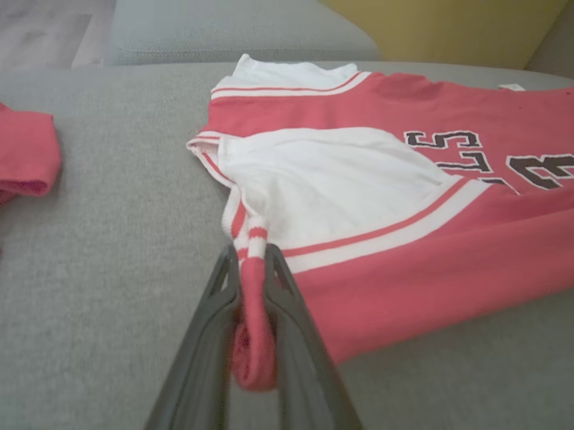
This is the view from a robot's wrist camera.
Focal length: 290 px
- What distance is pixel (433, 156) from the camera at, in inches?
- 9 inches
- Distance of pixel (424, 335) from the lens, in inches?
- 6 inches
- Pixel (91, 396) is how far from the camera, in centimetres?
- 10 centimetres
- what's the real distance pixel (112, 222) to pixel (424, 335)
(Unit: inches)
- 7 inches
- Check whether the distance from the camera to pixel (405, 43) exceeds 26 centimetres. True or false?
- True
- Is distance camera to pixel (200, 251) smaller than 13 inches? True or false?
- True
